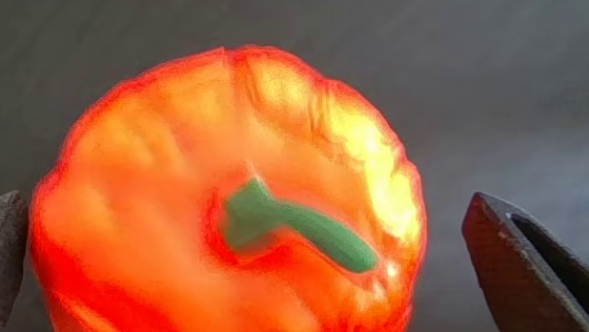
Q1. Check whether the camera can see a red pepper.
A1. yes

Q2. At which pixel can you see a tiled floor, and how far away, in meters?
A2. no tiled floor in this image

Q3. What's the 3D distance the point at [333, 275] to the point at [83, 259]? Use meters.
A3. 0.046 metres

